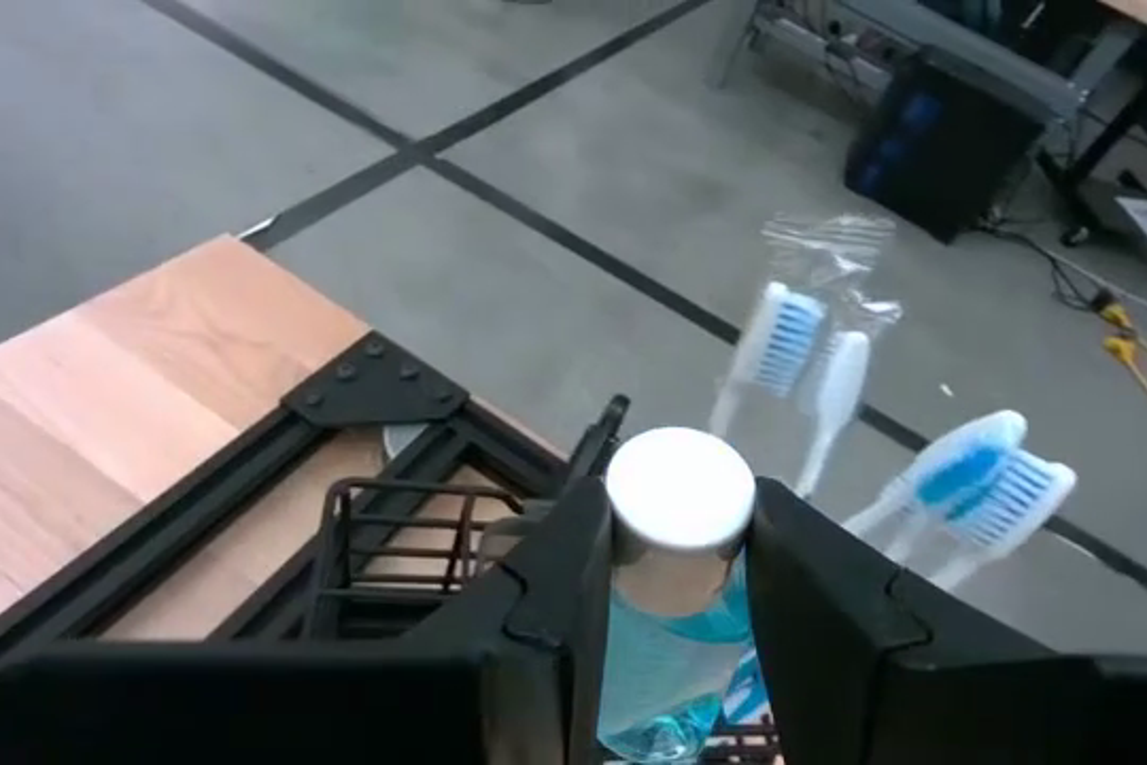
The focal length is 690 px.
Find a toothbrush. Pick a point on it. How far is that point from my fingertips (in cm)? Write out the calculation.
Where the fingertips would meet: at (673, 509), depth ≈ 11.0 cm
Toothbrush: at (789, 315), depth ≈ 17.1 cm
Forward = object depth − fingertip depth = 17.1 − 11.0 = 6.1 cm
Right of the fingertips ≈ 3.4 cm
Down from the fingertips ≈ -3.7 cm
Total distance = √(forward² + right² + down²) = √(6.1² + 3.4² + (-3.7)²) = 7.9 cm
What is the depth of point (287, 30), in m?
2.09
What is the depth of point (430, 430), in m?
0.32
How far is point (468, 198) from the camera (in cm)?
182.8
